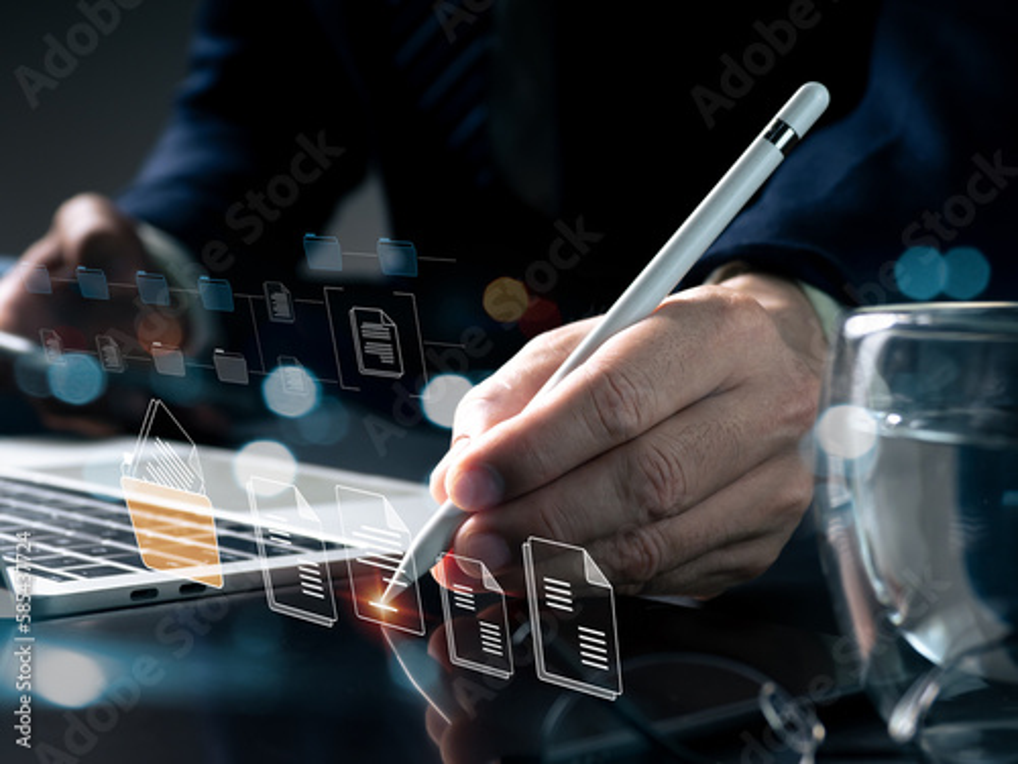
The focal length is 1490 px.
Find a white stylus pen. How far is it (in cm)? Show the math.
Location: (656, 278)
Edges: (383, 599), (823, 86)
Apparent span = √((823 − 383)² + (599 − 86)²) = 676 px
Real span ≈ 16.3 cm
Depth = focal length × real span ÷ apparent span = 1490 × 16.3 ÷ 676 = 35.9 cm
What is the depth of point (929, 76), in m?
0.547
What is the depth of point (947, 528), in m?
0.270
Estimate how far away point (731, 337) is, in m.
0.394
